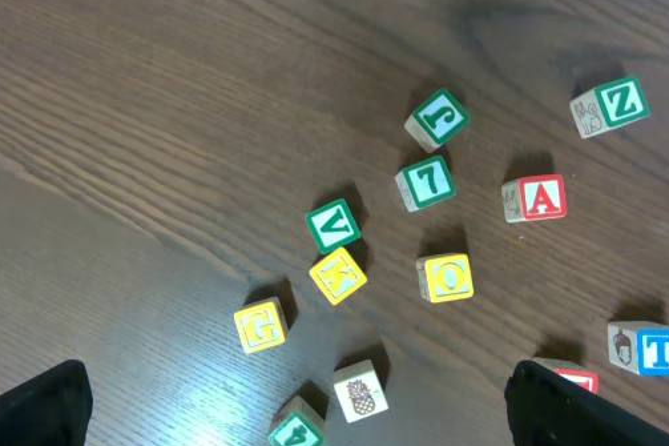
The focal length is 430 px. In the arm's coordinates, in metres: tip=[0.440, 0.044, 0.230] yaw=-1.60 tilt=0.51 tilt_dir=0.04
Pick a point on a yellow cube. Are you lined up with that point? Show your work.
Yellow cube: at (339, 278)
Where the gripper would land: (305, 293)
Offset right in the picture ≈ 0.025 m
Offset up in the picture ≈ 0.013 m
Picture right, in the arm's axes = (cos(yaw), sin(yaw)) = (cos(-1.60), sin(-1.60)) = (-0.029, -1.000)
Picture up, in the arm's axes = (-sin(yaw), cos(yaw)) = (1.000, -0.029)
Move = offset right · picture right + offset up · picture up = 0.025 · (-0.029, -1.000) + 0.013 · (1.000, -0.029) = (0.012, -0.025) m
New position = tip + move = (0.440, 0.044) + (0.012, -0.025) = (0.452, 0.019) m
Length of the move = √(0.012² + (-0.025)²) = 0.028 m
Lined up (within 0.02 m)? 0.028 ≥ 0.02, so no
